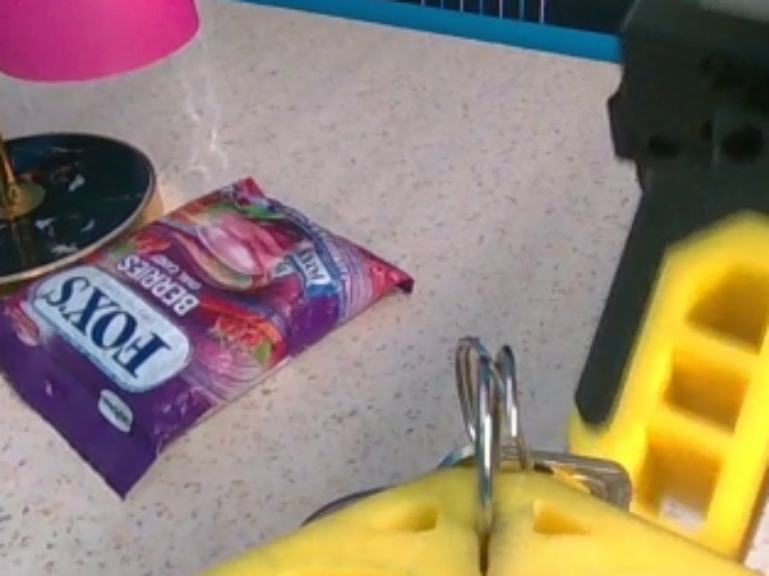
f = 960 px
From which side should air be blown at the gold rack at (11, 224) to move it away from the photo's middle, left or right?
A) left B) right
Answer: B
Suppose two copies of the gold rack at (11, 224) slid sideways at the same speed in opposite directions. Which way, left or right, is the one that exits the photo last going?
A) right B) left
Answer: A
